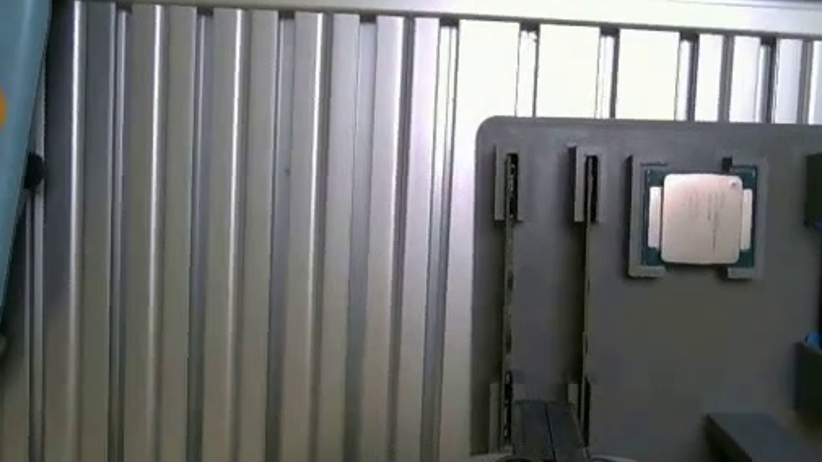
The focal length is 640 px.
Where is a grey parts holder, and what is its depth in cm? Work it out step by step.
Position in the image: (651, 353)
Edges: (474, 295), (819, 303)
Span in the image = sqrt((819 - 474)^2 + (303 - 295)^2) = 345 px
Real span: about 17.2 cm
Distance from the camera = focal length * real span / span in the image = 640 * 17.2 / 345 = 31.9 cm
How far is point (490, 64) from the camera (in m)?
0.318
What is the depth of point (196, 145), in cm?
31.9
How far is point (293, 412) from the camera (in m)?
0.324
